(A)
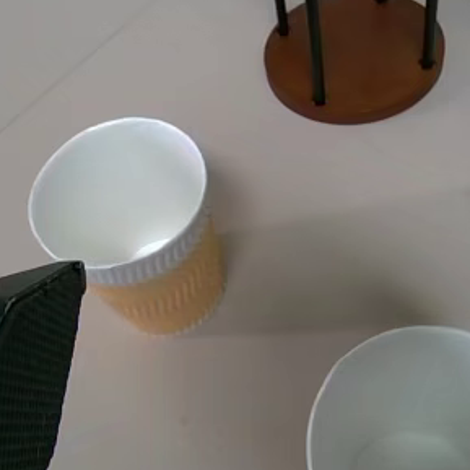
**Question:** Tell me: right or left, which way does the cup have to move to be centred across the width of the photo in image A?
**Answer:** right

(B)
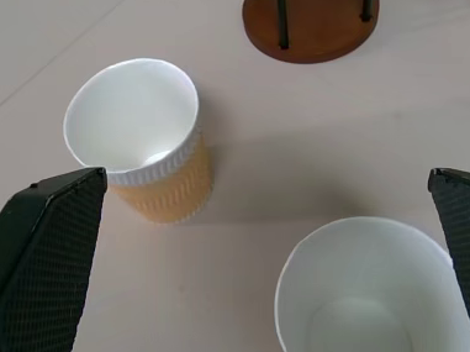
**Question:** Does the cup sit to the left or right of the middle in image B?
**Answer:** left

